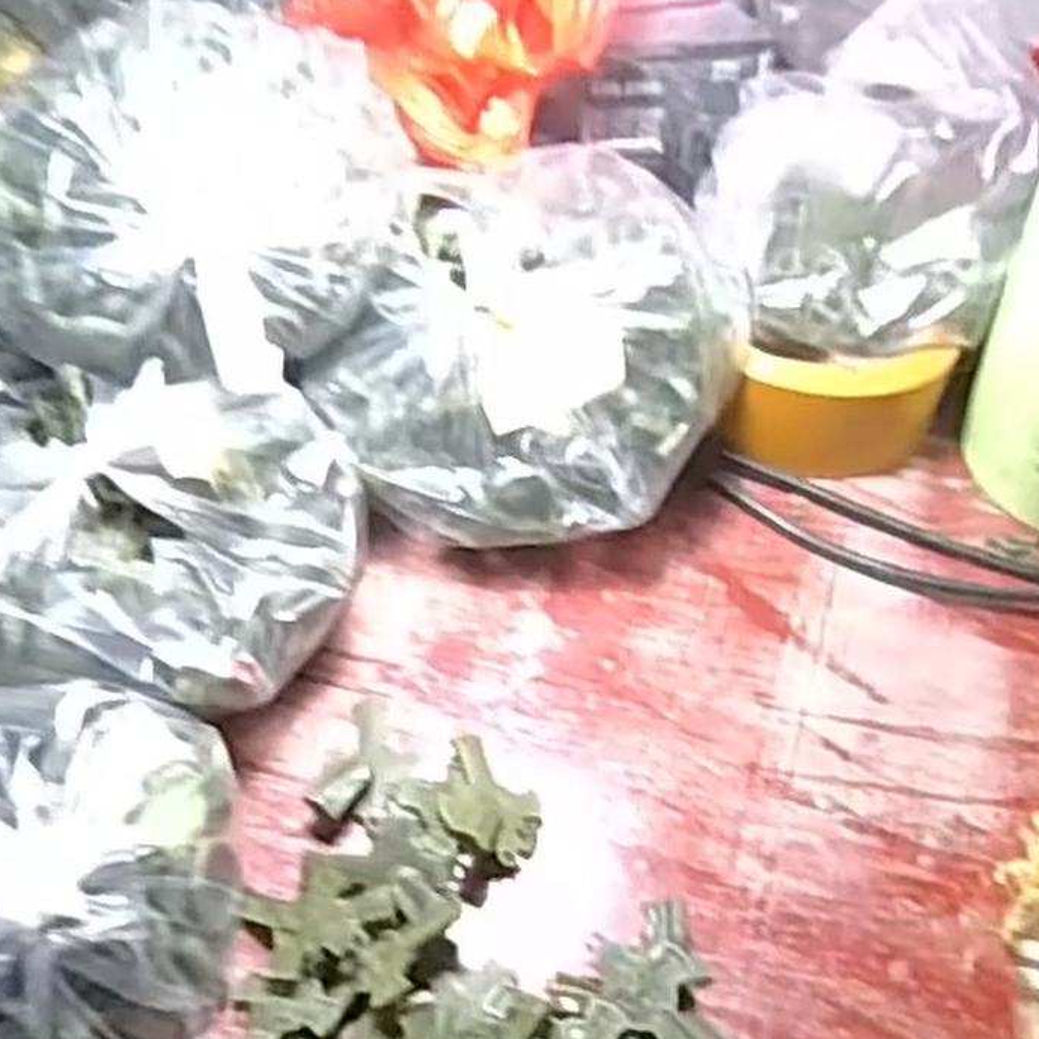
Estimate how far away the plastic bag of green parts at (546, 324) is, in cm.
41.3
